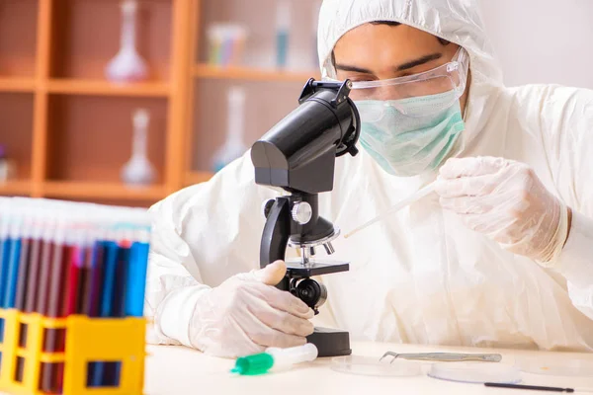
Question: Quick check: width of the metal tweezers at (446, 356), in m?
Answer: I'd estimate 0.009 m.

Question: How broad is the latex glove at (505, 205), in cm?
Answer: My estimate is 8.6 cm.

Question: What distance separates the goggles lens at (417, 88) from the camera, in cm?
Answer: Around 140.7 cm.

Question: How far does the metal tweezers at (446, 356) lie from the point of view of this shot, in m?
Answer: Somewhere near 1.217 m.

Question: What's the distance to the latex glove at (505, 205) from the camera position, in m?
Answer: Approximately 1.237 m.

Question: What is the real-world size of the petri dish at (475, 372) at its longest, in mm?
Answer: I'd guess 89 mm.

